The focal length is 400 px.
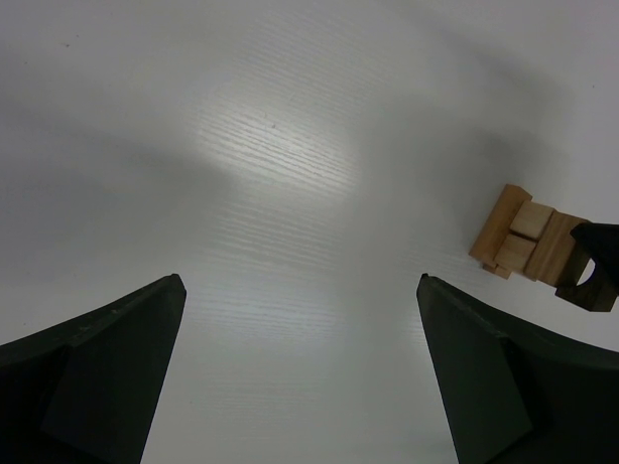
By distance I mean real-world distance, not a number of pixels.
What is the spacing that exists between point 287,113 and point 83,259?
6.08 inches

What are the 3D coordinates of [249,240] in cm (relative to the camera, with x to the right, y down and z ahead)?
(-4.1, 0.6, 27.5)

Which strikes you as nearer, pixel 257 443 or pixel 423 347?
pixel 257 443

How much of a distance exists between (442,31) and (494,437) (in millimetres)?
283

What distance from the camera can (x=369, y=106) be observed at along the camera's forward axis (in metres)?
0.280

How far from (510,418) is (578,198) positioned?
0.416 meters

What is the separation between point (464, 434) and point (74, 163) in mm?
226

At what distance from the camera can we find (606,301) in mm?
295

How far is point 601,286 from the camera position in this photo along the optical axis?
288 mm

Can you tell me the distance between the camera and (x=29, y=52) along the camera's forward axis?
19.7 centimetres

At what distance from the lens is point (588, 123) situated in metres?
0.379

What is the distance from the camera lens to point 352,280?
12.64 inches

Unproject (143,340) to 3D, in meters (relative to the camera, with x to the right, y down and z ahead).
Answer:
(-0.048, 0.032, 0.115)

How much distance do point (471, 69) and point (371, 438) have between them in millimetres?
351

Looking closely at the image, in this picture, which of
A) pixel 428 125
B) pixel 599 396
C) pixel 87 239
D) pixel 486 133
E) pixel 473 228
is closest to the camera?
pixel 599 396

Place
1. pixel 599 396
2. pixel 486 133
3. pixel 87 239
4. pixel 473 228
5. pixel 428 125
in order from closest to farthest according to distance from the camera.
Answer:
pixel 599 396, pixel 87 239, pixel 428 125, pixel 486 133, pixel 473 228

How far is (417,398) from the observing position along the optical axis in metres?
0.401

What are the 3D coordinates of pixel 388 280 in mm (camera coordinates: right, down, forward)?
(68, 41, 337)

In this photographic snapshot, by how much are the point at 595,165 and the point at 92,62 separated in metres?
0.457

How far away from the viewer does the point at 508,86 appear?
325 millimetres

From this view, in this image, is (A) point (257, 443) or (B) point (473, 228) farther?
(B) point (473, 228)

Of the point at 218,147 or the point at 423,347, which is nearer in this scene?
the point at 218,147

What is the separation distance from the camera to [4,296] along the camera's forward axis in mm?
225
